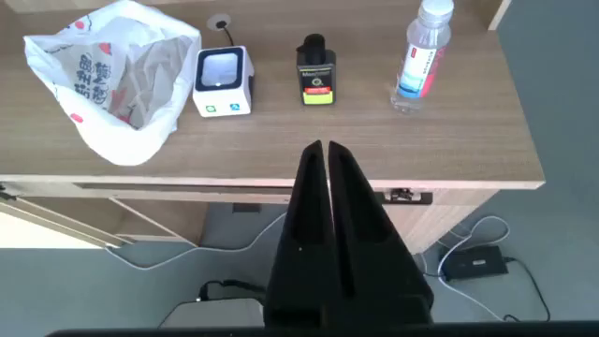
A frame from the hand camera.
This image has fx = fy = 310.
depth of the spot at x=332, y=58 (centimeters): 47.1
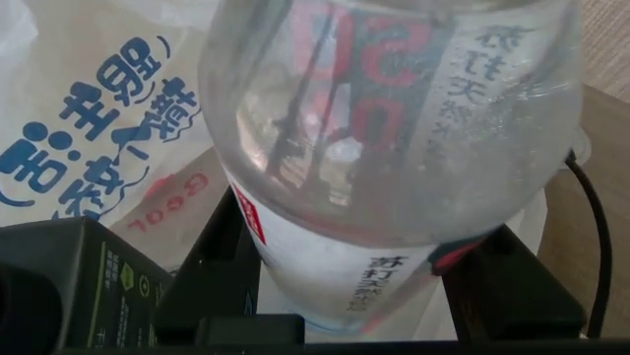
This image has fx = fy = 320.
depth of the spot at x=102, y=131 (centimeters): 17.0
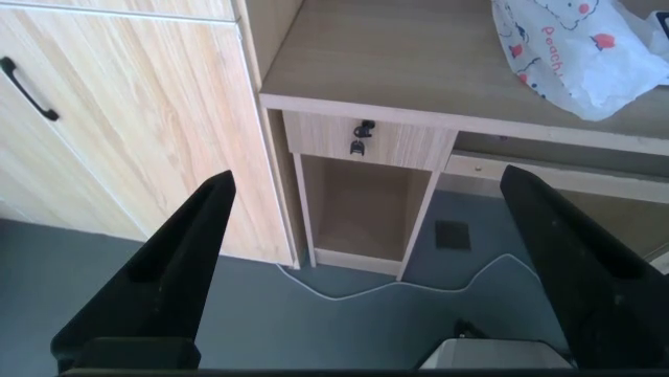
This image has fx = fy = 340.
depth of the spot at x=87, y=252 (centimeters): 113.3
